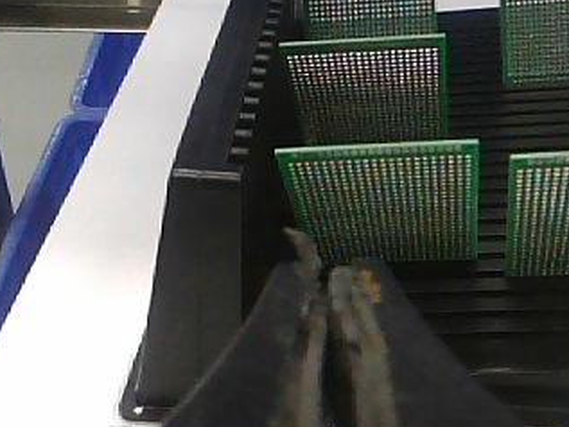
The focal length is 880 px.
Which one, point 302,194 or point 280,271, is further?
point 302,194

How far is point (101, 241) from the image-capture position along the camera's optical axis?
0.371m

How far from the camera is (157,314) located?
27.5cm

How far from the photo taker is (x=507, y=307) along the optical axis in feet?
0.952

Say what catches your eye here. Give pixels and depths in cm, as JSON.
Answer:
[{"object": "black slotted rack", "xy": [467, 271], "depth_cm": 30.4}]

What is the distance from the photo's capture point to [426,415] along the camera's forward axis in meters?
0.079

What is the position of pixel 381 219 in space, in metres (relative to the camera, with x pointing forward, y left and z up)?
(0.288, -0.032, -0.002)

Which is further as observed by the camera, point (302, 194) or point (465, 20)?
point (465, 20)

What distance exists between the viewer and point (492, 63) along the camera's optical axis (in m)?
0.418

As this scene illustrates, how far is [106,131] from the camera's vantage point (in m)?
0.434

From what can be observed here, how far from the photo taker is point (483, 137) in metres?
0.372

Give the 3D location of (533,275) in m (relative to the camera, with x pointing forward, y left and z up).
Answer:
(0.300, -0.085, -0.021)

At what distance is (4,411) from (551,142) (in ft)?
0.760

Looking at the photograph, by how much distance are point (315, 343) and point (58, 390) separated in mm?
228

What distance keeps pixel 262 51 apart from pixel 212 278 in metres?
0.089

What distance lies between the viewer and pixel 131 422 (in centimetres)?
29.8

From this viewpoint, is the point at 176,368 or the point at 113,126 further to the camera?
the point at 113,126

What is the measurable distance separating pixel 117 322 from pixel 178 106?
0.148m
